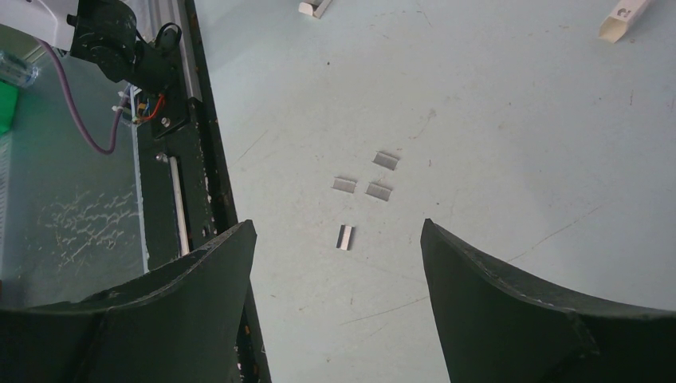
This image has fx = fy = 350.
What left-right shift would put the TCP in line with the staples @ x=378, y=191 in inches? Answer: 1.7 to the right
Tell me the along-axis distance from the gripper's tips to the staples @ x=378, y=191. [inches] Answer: 6.0
